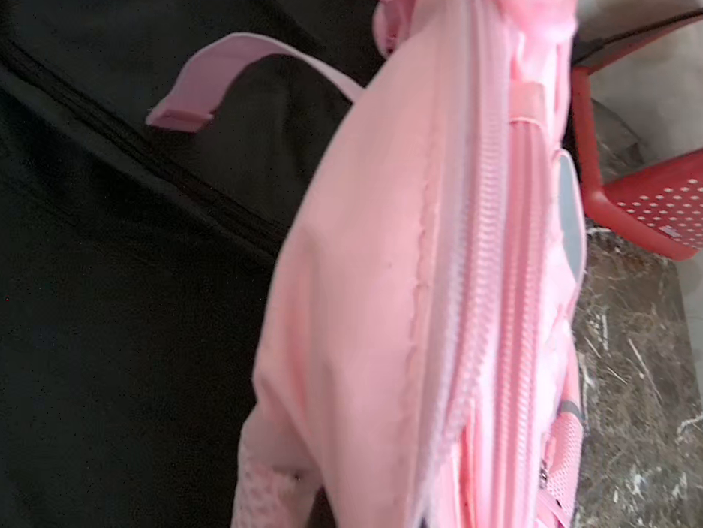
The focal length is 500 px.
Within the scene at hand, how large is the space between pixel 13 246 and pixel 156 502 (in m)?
0.106

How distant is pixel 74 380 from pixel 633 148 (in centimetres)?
55.6

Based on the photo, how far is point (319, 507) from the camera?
8.3 cm

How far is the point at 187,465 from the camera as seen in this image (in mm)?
216

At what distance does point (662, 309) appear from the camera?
2.170 ft

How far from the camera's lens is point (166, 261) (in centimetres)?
22.6

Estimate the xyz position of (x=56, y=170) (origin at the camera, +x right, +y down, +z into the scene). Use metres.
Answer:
(-0.116, -0.036, 0.201)

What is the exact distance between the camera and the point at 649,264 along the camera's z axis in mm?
662

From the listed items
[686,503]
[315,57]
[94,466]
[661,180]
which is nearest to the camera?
[94,466]

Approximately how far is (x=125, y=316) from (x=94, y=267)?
22 millimetres

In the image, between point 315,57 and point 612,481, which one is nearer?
point 315,57

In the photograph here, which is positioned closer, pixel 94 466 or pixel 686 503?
pixel 94 466

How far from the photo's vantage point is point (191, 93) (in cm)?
23.9

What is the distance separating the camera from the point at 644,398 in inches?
22.88

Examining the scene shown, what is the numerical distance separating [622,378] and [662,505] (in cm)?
13.2

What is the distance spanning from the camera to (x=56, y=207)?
0.200m

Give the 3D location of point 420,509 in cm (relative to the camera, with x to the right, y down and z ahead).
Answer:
(0.9, 2.9, 6.6)

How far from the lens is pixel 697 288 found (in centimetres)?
74.8

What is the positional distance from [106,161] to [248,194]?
0.218ft

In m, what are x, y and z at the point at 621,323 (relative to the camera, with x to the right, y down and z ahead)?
(0.316, 0.062, 0.585)

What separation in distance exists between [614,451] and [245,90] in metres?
0.491

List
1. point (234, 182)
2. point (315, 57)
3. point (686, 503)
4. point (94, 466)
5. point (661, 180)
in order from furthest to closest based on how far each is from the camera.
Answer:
point (686, 503) → point (661, 180) → point (315, 57) → point (234, 182) → point (94, 466)

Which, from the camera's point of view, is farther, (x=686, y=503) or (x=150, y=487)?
(x=686, y=503)
